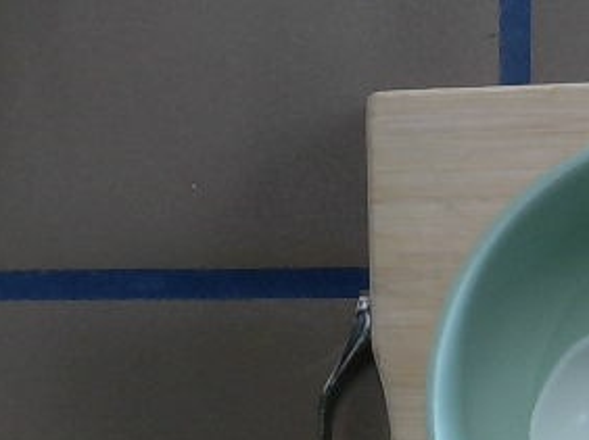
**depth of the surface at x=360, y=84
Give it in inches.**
12.6

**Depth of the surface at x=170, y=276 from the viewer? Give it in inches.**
12.9

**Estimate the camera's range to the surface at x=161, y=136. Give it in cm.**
33.2

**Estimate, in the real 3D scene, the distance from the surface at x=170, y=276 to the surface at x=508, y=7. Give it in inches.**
5.6

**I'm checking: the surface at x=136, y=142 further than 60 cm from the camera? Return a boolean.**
false

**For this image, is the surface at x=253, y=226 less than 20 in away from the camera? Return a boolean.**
true

